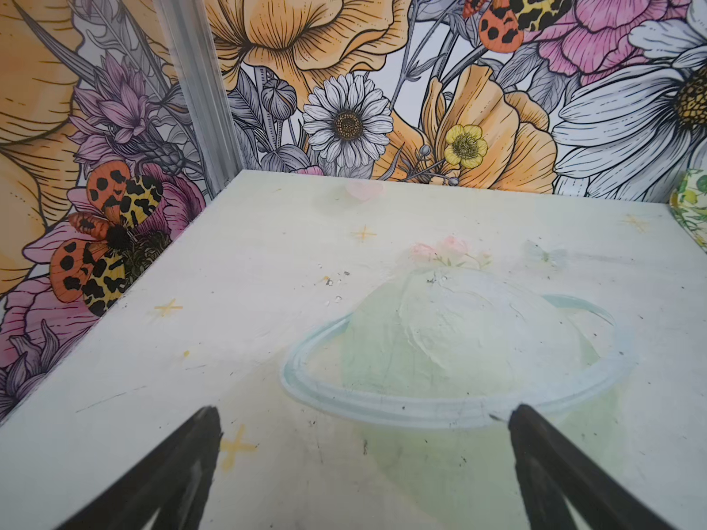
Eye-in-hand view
Prompt: Which is the closer of the two, the surface at (171, 455) or the surface at (427, 331)?
Response: The surface at (171, 455) is nearer the lens.

Prompt: What's the distance to the surface at (143, 69) from the camera position? Roughly is fine.
Response: About 33 centimetres from the camera.

Prompt: Looking at this photo, what's the depth of the surface at (513, 221)? Roughly is fine.
Response: I'd estimate 35 centimetres.

Prompt: Q: distance between the surface at (143, 69) and the surface at (672, 387)? Roughly is fine.
Response: I'd say 55 centimetres.

Prompt: For this image, determine the depth of the surface at (672, 387). Roughly is fine.
Response: It's roughly 20 centimetres from the lens.

Prompt: Am I right that the surface at (408, 495) is closer to the camera than the surface at (433, 112), or not? Reply YES or NO.
Response: YES

